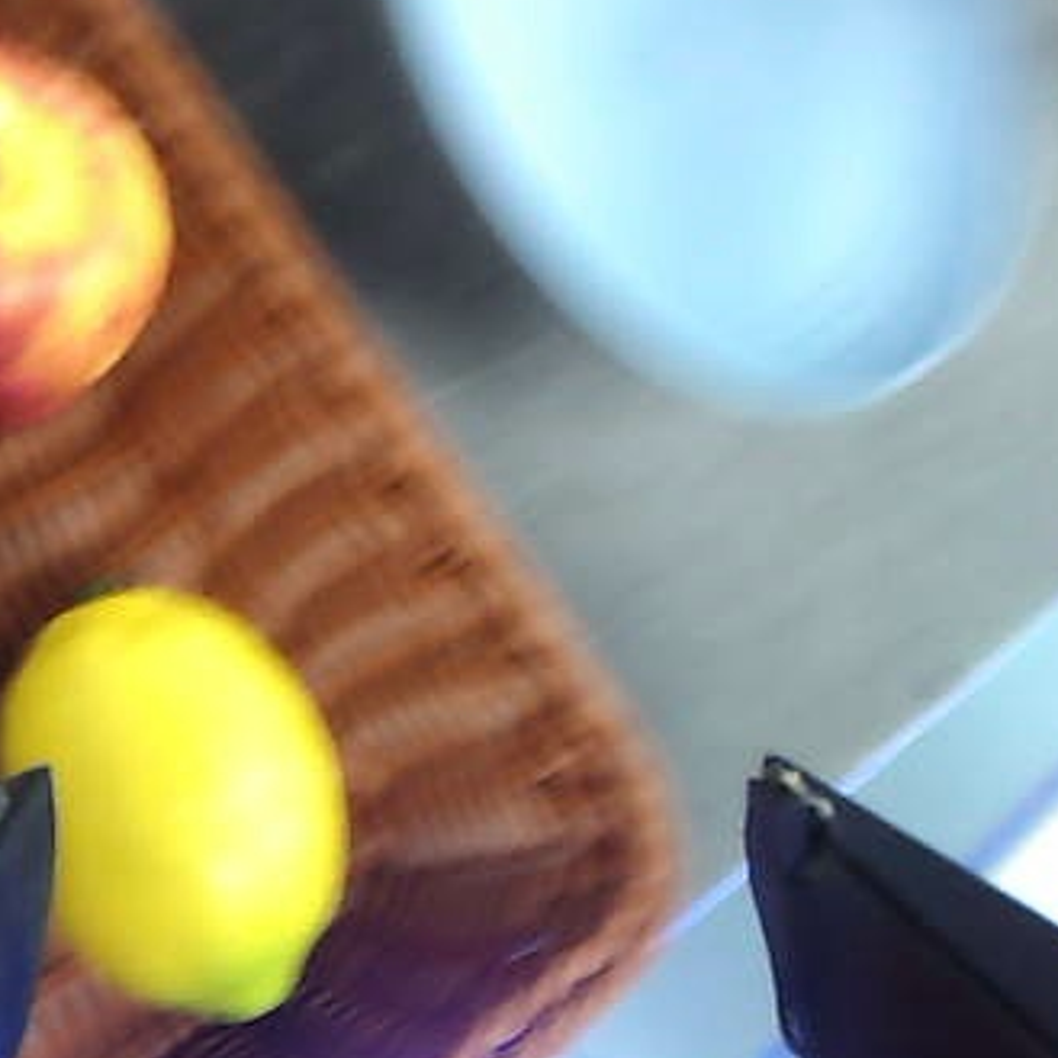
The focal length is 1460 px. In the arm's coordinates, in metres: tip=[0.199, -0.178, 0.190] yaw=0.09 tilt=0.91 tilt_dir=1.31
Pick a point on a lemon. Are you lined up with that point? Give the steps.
Lemon: at (178, 731)
Where the gripper would land if lowered straight down: (42, 1054)
Offset right in the picture ~ 0.008 m
Offset up in the picture ~ 0.046 m
Picture right, in the arm's axes = (cos(yaw), sin(yaw)) = (cos(0.09), sin(0.09)) = (0.996, 0.090)
Picture up, in the arm's axes = (-sin(yaw), cos(yaw)) = (-0.090, 0.996)
Move = offset right * picture right + offset up * picture up = 0.008 * (0.996, 0.090) + 0.046 * (-0.090, 0.996) = (0.004, 0.047) m
New position = tip + move = (0.199, -0.178) + (0.004, 0.047) = (0.203, -0.131) m
Length of the move = sqrt(0.004**2 + 0.047**2) = 0.047 m
Lined up (within 0.02 m)? 0.047 >= 0.02, so no
